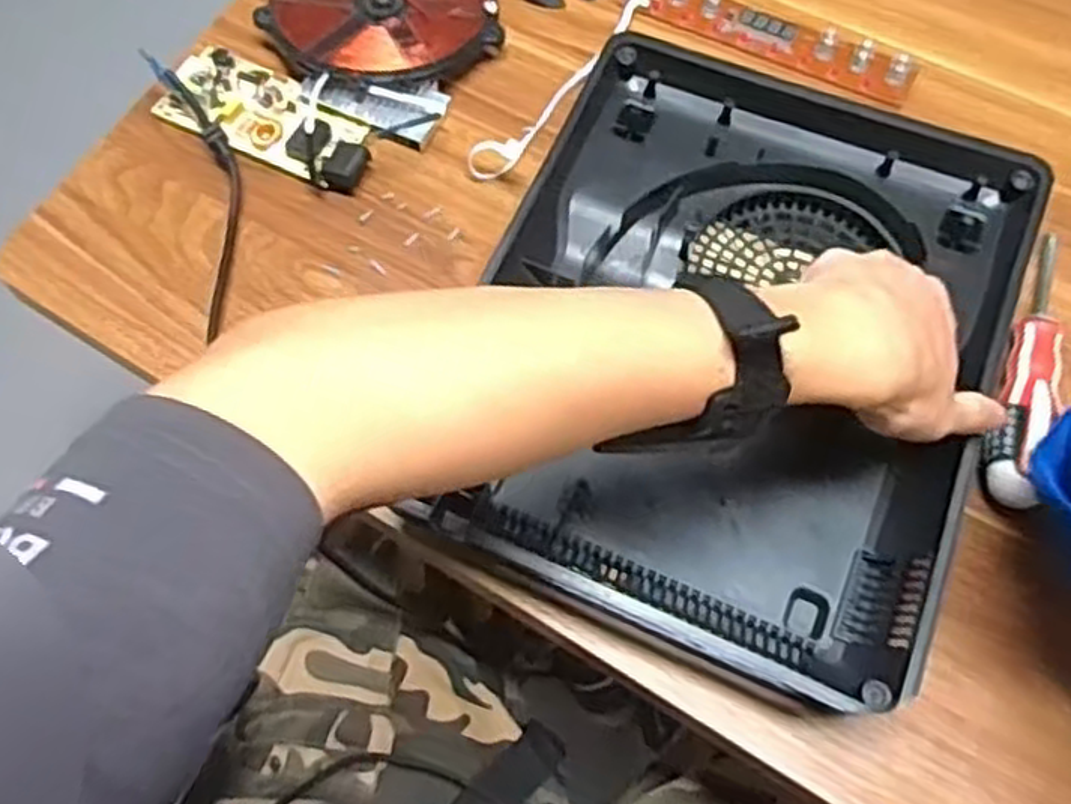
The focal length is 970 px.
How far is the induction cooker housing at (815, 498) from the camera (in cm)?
55.6
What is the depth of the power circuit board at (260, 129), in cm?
65.6
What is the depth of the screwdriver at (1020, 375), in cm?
54.0
